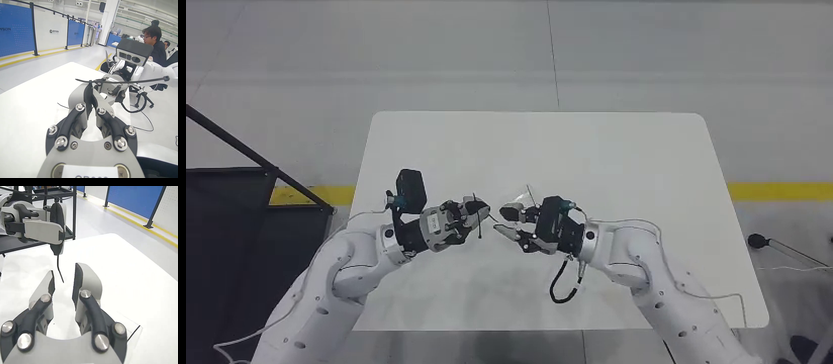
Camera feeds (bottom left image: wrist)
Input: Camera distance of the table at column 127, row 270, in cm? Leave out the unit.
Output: 41.6
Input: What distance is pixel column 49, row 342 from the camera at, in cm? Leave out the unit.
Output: 6.0
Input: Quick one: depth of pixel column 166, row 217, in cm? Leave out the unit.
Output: 139.7
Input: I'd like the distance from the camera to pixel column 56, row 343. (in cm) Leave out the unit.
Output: 6.1
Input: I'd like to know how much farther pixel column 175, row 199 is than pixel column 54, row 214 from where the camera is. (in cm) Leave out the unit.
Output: 113.2
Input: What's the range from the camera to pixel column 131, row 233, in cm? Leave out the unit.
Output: 165.1
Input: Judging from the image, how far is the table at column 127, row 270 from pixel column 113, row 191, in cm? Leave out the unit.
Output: 185.8
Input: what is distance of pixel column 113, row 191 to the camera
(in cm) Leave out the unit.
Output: 167.5
